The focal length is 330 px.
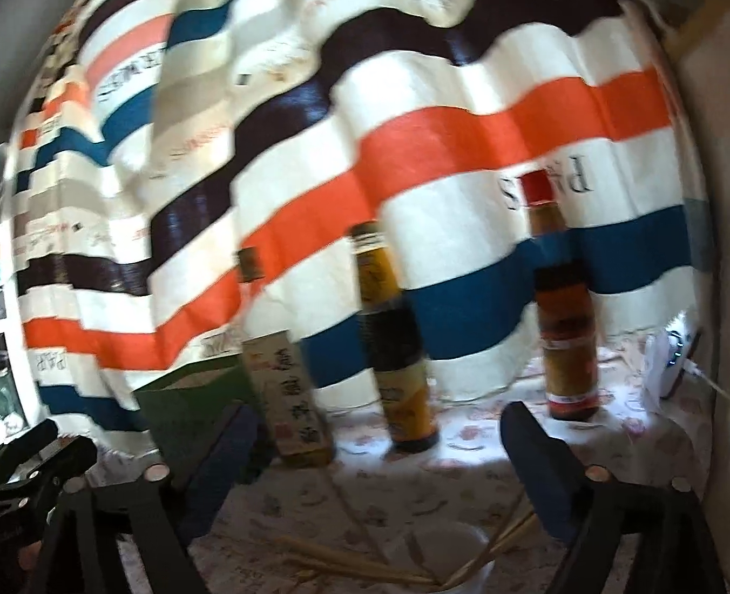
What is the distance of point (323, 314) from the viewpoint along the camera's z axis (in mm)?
364

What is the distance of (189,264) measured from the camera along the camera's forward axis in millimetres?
402

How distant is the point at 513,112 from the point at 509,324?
21.8 centimetres

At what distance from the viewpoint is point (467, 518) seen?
27.8 centimetres

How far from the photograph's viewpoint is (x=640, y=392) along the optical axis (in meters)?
0.257

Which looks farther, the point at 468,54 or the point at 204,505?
the point at 468,54

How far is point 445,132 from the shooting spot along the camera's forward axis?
247 mm

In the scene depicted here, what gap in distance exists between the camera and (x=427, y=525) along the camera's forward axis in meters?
0.259

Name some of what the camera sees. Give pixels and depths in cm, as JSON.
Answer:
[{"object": "white plastic cup", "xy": [443, 572], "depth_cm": 22.5}]

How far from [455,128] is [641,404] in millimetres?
333

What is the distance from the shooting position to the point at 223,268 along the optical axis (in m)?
0.427

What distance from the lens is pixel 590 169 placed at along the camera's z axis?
8.89 inches

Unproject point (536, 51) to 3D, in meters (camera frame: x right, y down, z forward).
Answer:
(0.158, -0.235, 0.218)

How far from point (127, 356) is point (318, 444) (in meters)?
0.377

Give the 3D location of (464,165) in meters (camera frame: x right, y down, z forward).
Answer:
(0.081, -0.110, 0.252)

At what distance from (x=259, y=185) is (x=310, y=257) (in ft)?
0.338

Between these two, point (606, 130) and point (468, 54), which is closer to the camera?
point (606, 130)

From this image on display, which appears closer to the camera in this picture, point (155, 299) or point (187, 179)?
point (187, 179)
